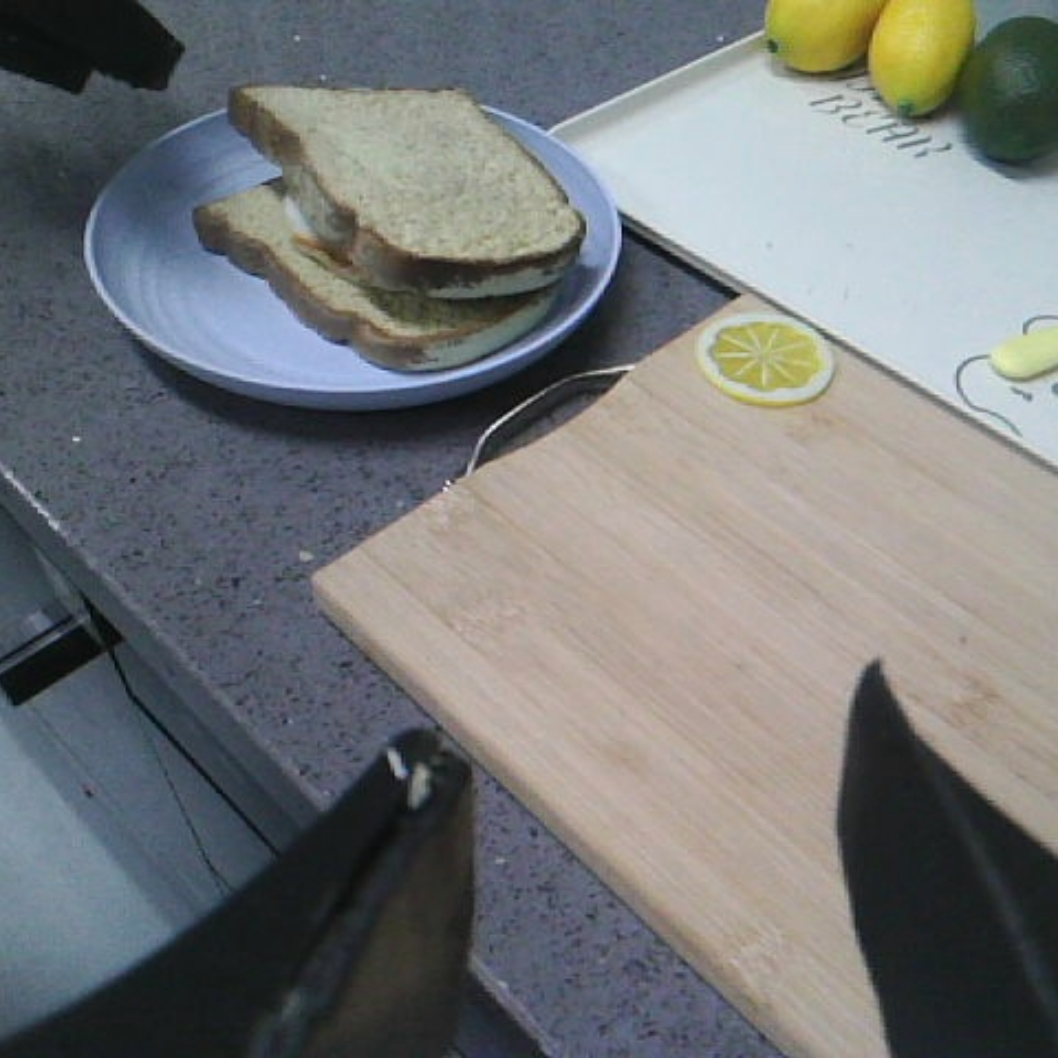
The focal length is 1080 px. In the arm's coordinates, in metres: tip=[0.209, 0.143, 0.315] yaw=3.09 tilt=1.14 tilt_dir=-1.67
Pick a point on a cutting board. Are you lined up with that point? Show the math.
Cutting board: pixel (856, 664)
Going straight down, the gripper lands: below the image
Gap right in the image ≈ 0.086 m
Gap up in the image ≈ 0.155 m
Image right, in the arm's axes = (cos(yaw), sin(yaw)) = (cos(3.09), sin(3.09)) = (-0.999, 0.052)
Image up, in the arm's axes = (-sin(yaw), cos(yaw)) = (-0.052, -0.999)
Move = gap right · image right + gap up · image up = 0.086 · (-0.999, 0.052) + 0.155 · (-0.052, -0.999) = (-0.094, -0.150) m
New position = tip + move = (0.209, 0.143) + (-0.094, -0.150) = (0.115, -0.007) m
Distance to move = √((-0.094)² + (-0.150)²) = 0.177 m
Lined up (within 0.02 m)? 0.177 ≥ 0.02, so no
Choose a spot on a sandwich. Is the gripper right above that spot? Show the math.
Sandwich: pixel (382, 309)
Going straight down, the gripper lands: below the image
Gap right in the image ≈ -0.091 m
Gap up in the image ≈ 0.314 m
Image right, in the arm's axes = (cos(yaw), sin(yaw)) = (cos(3.09), sin(3.09)) = (-0.999, 0.052)
Image up, in the arm's axes = (-sin(yaw), cos(yaw)) = (-0.052, -0.999)
Move = gap right · image right + gap up · image up = -0.091 · (-0.999, 0.052) + 0.314 · (-0.052, -0.999) = (0.075, -0.318) m
New position = tip + move = (0.209, 0.143) + (0.075, -0.318) = (0.284, -0.175) m
Distance to move = √(0.075² + (-0.318)²) = 0.327 m
Lined up (within 0.02 m)? 0.327 ≥ 0.02, so no
